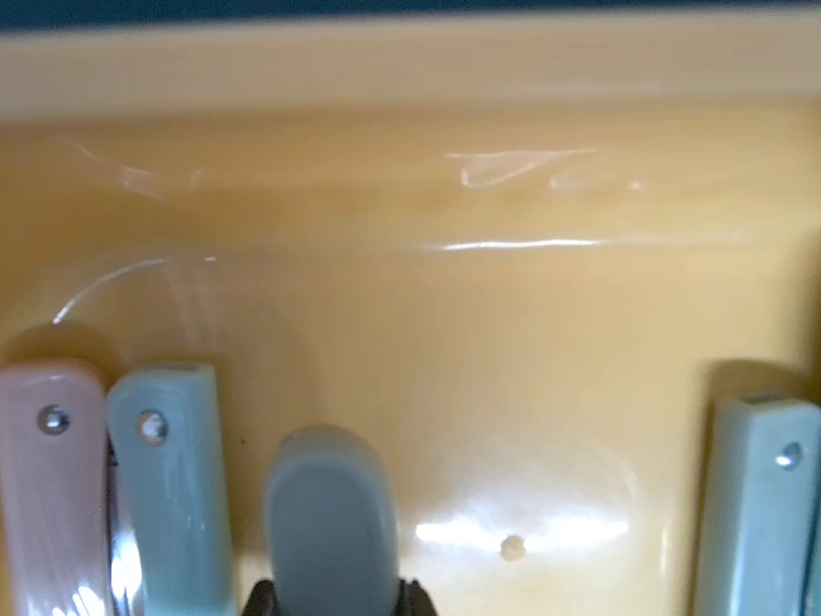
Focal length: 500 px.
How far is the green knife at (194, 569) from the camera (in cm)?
10.0
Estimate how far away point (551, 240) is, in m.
0.097
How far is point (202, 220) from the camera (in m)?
0.097
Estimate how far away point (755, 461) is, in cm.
9.9
